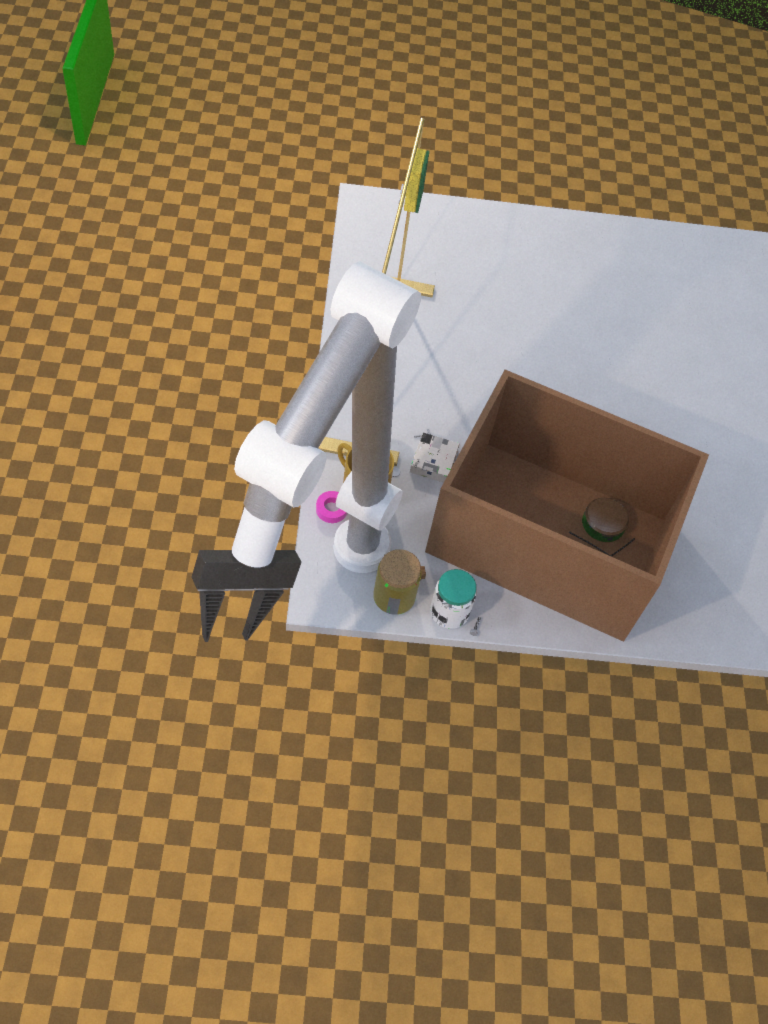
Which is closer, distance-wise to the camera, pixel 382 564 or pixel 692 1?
pixel 382 564

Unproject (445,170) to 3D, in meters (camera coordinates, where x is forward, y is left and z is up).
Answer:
(3.840, -0.215, 1.196)

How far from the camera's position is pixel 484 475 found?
2166mm

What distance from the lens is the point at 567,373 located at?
232.9 cm

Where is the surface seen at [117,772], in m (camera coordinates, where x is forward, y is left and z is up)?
(2.609, 0.634, -0.620)

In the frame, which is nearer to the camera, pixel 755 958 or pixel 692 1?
pixel 755 958

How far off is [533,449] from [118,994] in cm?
145.9

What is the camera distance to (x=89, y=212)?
11.724ft

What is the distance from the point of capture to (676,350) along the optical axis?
2393 millimetres

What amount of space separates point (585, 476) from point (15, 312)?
1.987 meters

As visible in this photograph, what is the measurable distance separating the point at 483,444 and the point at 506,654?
0.909 m

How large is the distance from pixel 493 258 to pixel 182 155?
67.06 inches

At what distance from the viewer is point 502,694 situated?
280.7cm

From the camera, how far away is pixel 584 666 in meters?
2.870

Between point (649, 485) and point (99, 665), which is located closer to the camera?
point (649, 485)

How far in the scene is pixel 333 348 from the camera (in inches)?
54.26

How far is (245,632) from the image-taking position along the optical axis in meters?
1.557
